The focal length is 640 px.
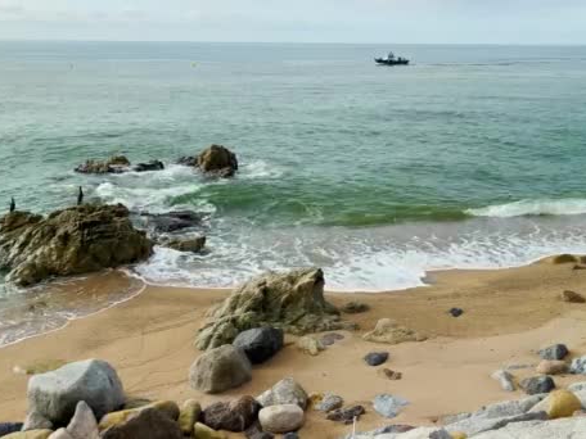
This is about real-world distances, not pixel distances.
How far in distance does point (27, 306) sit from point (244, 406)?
943 centimetres

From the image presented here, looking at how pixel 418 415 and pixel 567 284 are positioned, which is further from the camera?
pixel 567 284

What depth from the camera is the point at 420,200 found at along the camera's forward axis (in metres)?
28.5

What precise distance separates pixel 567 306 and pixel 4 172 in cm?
2786

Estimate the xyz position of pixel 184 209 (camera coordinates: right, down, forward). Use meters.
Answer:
(-4.53, -0.40, 26.66)

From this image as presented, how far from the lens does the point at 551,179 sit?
107ft

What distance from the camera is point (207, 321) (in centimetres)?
1534

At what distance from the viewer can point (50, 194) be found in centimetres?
2902

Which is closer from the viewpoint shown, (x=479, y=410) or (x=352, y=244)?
(x=479, y=410)

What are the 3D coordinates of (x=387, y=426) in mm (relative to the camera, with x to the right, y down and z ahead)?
(1450, 3185, 9805)

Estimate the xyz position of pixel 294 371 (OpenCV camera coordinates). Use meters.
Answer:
(0.04, 3.04, 12.77)

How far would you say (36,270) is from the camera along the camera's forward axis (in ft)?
63.3

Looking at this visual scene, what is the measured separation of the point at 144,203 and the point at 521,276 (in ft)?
51.3

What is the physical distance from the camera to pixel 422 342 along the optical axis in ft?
46.1

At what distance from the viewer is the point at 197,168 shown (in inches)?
1319

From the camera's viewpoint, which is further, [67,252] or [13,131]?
[13,131]

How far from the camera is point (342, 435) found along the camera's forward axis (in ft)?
32.7

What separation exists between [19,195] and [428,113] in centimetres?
3764

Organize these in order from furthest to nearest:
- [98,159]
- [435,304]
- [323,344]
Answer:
1. [98,159]
2. [435,304]
3. [323,344]

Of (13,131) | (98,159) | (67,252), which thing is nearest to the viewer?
(67,252)

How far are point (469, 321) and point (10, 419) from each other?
1029 centimetres

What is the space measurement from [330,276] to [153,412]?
10.4 m

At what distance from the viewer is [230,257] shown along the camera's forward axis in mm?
21234
